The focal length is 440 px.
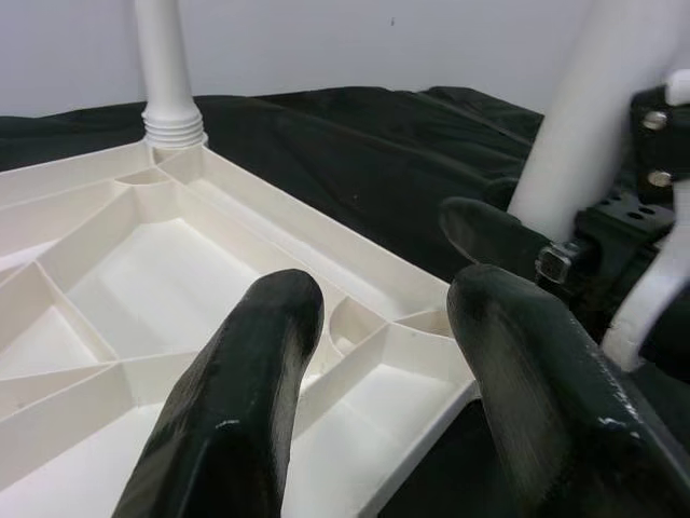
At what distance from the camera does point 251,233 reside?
29.6cm

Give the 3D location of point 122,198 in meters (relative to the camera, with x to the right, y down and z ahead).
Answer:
(-0.161, -0.043, 0.315)

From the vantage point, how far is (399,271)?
0.925 feet

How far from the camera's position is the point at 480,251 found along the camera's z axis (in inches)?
7.78

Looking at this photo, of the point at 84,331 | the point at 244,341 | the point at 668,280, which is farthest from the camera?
the point at 84,331

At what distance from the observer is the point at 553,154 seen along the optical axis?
0.170 m

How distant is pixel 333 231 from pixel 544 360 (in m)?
0.254

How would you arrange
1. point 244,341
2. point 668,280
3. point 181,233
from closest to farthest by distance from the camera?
point 244,341 → point 668,280 → point 181,233

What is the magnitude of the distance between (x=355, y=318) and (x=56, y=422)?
144 mm

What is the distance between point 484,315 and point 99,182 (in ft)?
1.057

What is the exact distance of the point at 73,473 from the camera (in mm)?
182

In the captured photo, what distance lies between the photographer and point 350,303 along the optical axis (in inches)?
9.59

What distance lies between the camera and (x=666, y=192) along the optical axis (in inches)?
5.55

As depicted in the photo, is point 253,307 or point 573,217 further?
point 573,217

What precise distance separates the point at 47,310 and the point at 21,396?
80 mm

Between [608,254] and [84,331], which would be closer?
[608,254]

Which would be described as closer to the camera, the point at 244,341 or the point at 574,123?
the point at 244,341

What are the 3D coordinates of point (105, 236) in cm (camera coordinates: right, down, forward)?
(-16.5, -1.4, 30.0)

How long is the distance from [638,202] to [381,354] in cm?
13.8

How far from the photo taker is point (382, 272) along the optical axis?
291mm

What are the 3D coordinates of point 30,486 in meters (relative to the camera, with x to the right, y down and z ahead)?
(-0.127, 0.092, 0.177)

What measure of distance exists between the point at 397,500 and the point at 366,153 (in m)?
0.401

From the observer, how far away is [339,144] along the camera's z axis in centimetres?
53.3
